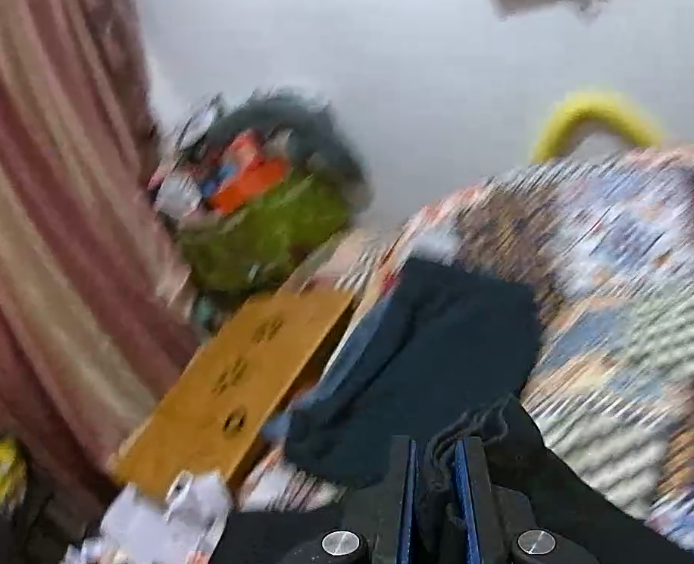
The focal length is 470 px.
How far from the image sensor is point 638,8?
986 millimetres

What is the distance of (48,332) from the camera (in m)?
1.427

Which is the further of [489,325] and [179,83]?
[179,83]

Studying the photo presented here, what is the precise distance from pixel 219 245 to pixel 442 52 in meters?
1.054

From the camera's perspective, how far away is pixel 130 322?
166.8 cm

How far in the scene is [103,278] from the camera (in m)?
1.630

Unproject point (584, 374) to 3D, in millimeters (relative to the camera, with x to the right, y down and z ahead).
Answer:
(202, 77, 358)

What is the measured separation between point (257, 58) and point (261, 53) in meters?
0.032

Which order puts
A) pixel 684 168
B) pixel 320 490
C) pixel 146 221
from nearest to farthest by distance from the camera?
pixel 320 490, pixel 684 168, pixel 146 221

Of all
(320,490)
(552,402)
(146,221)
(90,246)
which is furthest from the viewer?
(146,221)

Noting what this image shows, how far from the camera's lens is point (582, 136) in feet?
4.247

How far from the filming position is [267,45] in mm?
1687

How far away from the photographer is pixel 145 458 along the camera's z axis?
0.761 metres

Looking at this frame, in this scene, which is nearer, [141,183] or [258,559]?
[258,559]

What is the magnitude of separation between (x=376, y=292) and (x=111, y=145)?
1.577 m

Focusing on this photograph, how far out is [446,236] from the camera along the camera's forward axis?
0.752 m

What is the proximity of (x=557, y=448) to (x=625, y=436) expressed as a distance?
0.057 meters

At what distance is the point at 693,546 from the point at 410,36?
1.564m

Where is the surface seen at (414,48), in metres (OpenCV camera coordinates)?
(0.192, -0.789, 1.432)

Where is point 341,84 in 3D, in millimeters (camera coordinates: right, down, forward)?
(-44, -735, 1645)

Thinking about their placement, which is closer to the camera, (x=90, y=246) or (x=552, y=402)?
(x=552, y=402)

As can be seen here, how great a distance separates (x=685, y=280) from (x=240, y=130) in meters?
1.577

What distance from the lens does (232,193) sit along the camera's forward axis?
158.7 centimetres
